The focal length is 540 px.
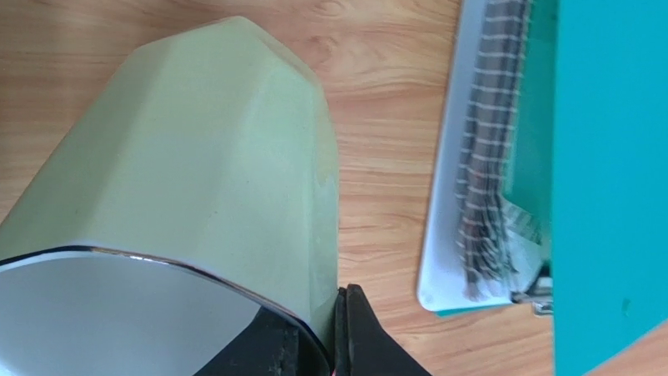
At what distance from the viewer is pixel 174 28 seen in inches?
7.94

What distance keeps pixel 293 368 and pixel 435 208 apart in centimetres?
19.7

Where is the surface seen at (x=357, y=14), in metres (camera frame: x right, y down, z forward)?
(0.010, -0.073, 0.233)

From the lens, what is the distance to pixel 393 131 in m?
0.253

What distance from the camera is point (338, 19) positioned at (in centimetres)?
23.0

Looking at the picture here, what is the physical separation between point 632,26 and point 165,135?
0.213 metres

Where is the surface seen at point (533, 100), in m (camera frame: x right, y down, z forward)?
(0.086, -0.037, 0.238)

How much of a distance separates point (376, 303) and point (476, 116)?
0.105 metres

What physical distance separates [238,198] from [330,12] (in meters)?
0.140

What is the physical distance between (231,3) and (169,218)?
0.134 metres

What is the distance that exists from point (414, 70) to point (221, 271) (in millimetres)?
179

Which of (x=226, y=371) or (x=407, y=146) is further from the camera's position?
(x=407, y=146)

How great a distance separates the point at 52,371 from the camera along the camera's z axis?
0.123 metres

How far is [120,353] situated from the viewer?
13.5 centimetres

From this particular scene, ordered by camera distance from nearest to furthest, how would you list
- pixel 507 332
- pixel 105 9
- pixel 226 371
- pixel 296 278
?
pixel 226 371 → pixel 296 278 → pixel 105 9 → pixel 507 332

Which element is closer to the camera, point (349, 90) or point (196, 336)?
point (196, 336)

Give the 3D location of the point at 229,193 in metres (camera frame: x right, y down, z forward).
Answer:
(-0.021, 0.001, 0.109)

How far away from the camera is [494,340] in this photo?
318mm

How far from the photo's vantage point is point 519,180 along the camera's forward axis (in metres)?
0.245

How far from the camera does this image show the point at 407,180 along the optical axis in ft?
0.865

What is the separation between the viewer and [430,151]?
0.872 feet

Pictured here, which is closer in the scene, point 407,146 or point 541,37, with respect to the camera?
point 541,37

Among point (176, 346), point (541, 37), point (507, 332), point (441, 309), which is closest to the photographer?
point (176, 346)
